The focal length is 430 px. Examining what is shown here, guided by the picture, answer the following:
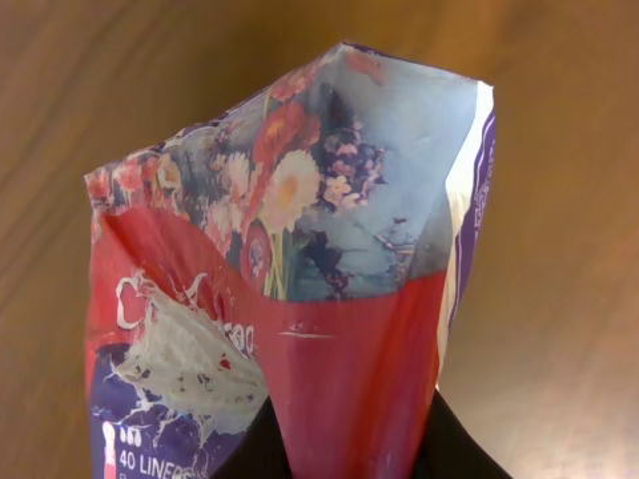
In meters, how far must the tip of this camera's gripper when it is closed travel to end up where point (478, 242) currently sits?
0.171

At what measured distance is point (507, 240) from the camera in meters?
0.236

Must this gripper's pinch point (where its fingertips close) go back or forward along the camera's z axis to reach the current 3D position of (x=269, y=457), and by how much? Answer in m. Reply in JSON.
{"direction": "back", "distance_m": 0.035}

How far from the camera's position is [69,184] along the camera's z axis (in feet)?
0.955

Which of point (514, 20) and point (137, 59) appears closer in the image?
point (514, 20)

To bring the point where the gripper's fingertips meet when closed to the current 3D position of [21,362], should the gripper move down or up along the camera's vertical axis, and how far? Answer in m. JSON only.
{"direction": "down", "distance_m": 0.046}

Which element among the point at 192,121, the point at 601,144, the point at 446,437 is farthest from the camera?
the point at 192,121

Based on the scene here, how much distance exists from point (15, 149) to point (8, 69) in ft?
0.186

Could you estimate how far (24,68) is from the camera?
30.3cm

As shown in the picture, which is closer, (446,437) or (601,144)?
(446,437)

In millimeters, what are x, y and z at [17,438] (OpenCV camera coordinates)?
(-193, 128, 287)

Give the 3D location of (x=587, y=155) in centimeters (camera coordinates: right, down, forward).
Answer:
(14.9, -4.7, 23.0)

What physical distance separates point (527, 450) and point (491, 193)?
142mm

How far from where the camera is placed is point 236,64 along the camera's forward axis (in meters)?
0.274

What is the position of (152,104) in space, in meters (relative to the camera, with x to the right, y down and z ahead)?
(-0.107, -0.087, 0.283)

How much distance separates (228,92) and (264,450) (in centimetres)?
25.1

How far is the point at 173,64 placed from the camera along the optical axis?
0.926ft

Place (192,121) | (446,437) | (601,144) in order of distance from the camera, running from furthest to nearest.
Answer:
1. (192,121)
2. (601,144)
3. (446,437)

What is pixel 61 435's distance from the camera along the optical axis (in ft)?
0.921

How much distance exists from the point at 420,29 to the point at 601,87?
0.107 meters

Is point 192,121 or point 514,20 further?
point 192,121

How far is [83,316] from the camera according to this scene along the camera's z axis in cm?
28.3

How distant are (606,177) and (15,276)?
1.212 feet

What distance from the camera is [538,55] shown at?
0.783ft

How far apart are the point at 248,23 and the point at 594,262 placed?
0.821ft

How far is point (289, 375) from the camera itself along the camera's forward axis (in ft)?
0.183

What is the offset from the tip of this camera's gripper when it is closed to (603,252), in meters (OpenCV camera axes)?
(0.150, -0.028, 0.131)
